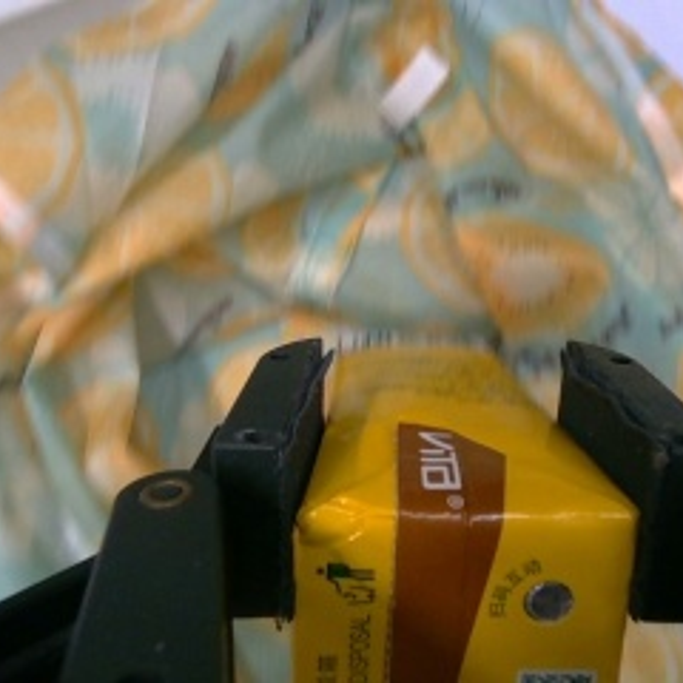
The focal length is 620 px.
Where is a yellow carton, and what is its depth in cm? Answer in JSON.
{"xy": [468, 522], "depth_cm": 7.2}
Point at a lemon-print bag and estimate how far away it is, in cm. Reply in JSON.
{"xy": [177, 212], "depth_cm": 15.5}
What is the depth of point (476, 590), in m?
0.073
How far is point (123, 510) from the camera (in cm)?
6.4
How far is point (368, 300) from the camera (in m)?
0.182
